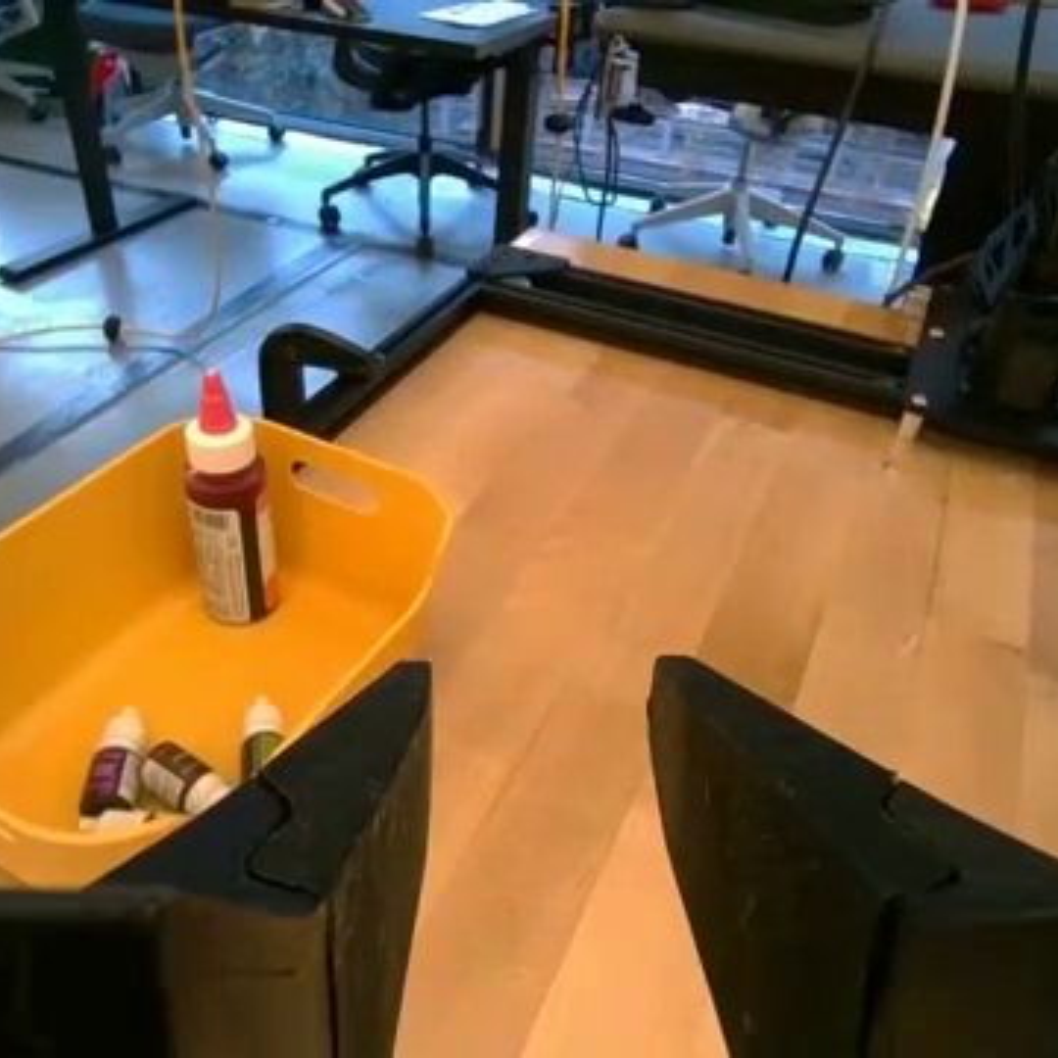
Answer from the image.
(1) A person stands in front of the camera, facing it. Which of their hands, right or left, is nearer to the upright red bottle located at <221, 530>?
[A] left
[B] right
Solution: [B] right
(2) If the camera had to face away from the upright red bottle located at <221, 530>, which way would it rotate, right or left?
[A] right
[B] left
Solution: [A] right
